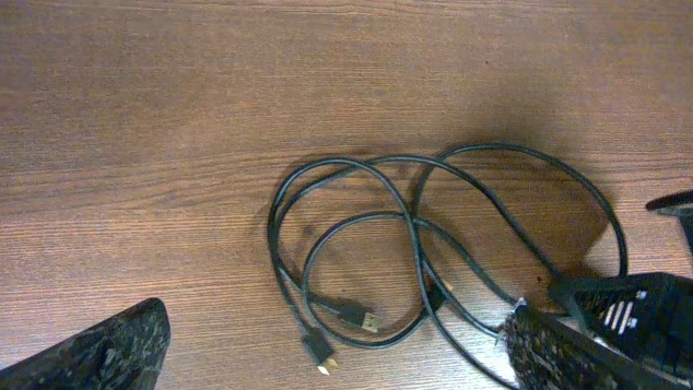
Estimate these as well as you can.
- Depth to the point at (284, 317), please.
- The camera is 10.9 in from the point at (284, 317).
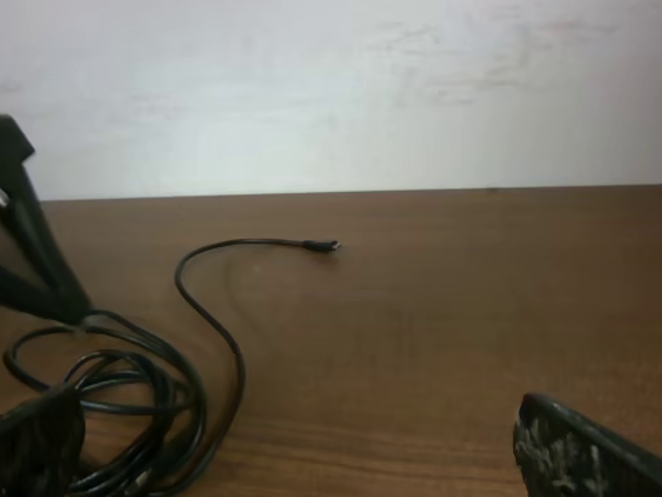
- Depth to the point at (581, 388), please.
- The camera is 12.3 in from the point at (581, 388).
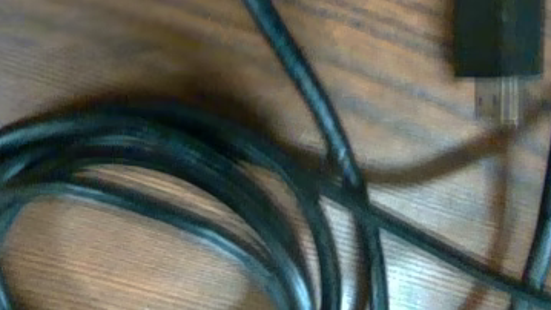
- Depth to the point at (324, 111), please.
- The camera is 5.2 in from the point at (324, 111).
